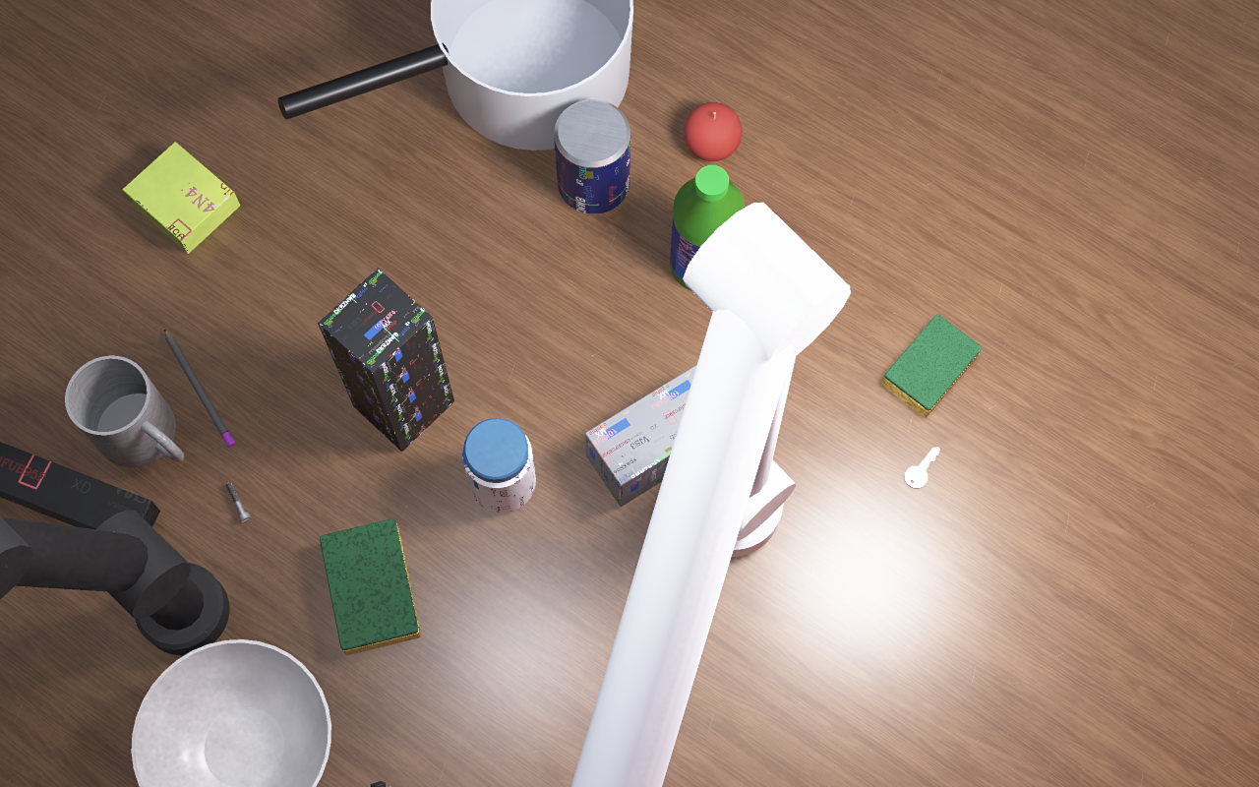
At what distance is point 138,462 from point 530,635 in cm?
41.0

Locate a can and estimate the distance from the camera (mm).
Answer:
(592, 156), 1632 mm

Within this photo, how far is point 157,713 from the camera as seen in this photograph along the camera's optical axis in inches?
59.80

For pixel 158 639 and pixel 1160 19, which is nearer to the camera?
pixel 158 639

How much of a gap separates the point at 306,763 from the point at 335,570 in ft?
0.578

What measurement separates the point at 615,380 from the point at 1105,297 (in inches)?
19.57

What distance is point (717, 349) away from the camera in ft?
3.575

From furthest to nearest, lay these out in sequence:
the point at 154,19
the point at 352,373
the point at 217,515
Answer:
1. the point at 154,19
2. the point at 217,515
3. the point at 352,373

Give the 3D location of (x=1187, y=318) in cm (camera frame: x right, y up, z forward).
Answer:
(55.5, 7.5, 169.8)

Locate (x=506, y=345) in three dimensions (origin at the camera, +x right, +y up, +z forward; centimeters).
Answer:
(-12.2, 4.7, 168.3)

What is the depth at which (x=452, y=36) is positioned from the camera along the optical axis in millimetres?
1792

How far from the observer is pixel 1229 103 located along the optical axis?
1782 millimetres

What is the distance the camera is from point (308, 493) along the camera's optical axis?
5.346 feet

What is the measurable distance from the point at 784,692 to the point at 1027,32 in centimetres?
75.3

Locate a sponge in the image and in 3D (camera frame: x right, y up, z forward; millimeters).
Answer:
[930,365], at (291, 27, 1649)

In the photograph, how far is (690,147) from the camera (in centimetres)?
172.4

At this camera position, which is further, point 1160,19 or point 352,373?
point 1160,19

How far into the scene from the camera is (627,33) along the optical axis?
65.87 inches

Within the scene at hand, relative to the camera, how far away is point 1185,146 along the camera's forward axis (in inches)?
69.47
